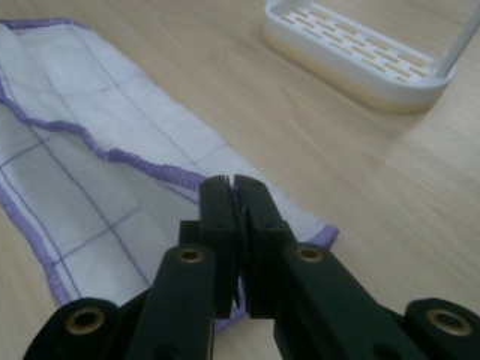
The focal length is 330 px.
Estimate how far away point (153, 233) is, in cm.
19.0
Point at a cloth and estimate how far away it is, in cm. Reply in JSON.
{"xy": [95, 153], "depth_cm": 22.0}
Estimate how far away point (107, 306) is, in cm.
6.0
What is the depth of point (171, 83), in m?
0.272
